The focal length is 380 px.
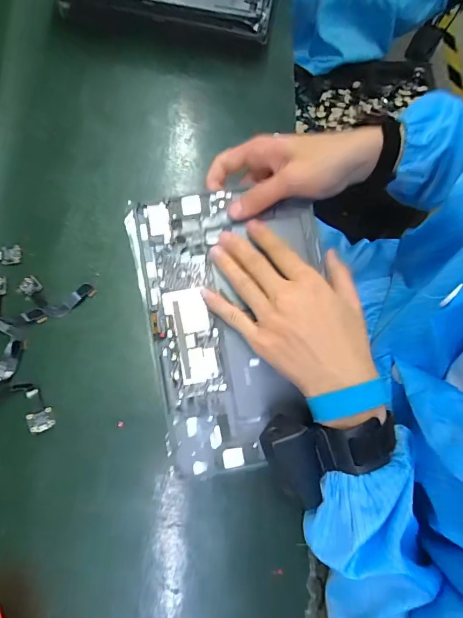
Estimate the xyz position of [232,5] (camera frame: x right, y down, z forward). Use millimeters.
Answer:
(2, -341, 432)

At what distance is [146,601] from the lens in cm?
33.9

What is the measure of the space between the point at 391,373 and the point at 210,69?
0.43 m

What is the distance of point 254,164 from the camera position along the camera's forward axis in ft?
1.18

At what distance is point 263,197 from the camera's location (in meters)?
0.35

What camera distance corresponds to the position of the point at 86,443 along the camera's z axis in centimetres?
36.7

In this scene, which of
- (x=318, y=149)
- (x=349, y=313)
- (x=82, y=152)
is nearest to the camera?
(x=349, y=313)

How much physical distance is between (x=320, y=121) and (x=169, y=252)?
54.8 cm

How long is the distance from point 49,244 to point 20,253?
0.03 meters

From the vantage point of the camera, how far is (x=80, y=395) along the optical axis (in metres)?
0.37

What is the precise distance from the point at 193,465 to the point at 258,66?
0.50 m

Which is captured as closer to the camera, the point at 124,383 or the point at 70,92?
the point at 124,383

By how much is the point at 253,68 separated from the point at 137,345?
1.304 ft

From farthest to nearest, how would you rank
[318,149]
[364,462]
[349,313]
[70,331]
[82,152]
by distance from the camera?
[82,152]
[70,331]
[318,149]
[349,313]
[364,462]

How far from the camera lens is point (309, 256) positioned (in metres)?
0.36

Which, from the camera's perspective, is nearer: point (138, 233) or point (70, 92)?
point (138, 233)

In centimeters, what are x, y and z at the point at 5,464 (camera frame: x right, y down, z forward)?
(-20.9, 14.3, 35.6)

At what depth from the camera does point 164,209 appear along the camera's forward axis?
1.194 ft

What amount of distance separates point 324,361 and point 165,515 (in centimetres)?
21.0

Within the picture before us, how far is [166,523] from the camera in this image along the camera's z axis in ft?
1.17

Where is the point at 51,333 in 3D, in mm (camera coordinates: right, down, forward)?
(-181, 25, 387)

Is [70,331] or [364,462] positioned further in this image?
[70,331]

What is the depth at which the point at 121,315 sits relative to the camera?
0.40 metres
